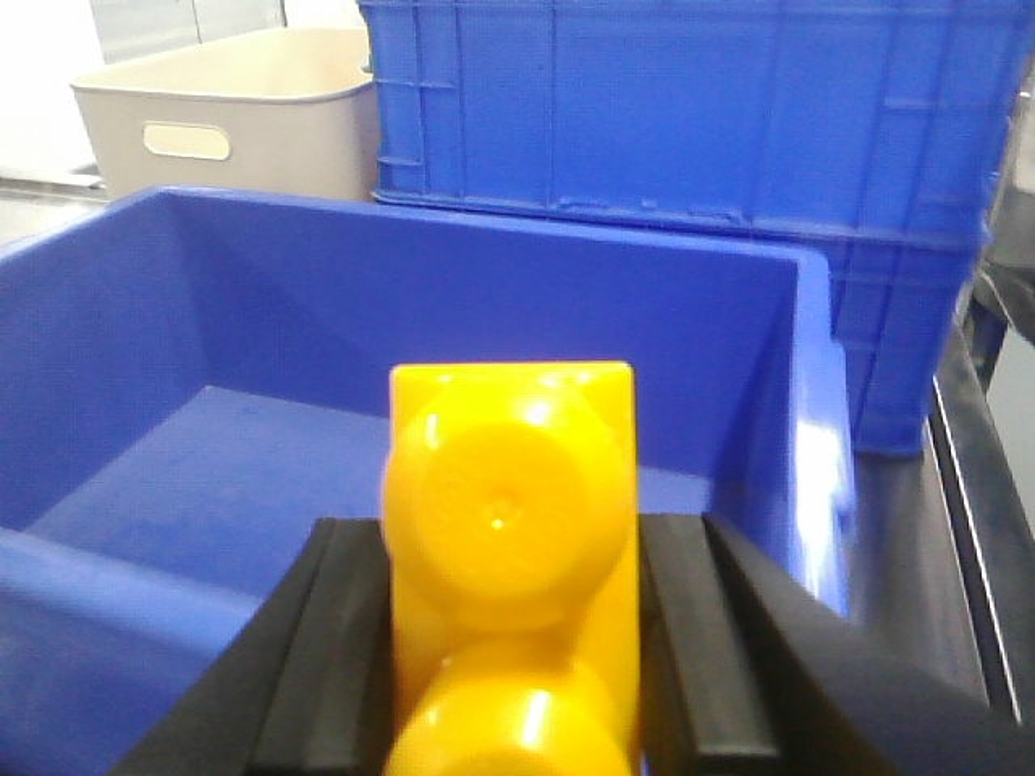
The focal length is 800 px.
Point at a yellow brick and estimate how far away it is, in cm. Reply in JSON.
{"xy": [510, 552], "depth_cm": 8.0}
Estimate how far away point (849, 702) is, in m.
0.066
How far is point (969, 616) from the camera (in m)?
0.457
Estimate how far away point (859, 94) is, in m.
0.488
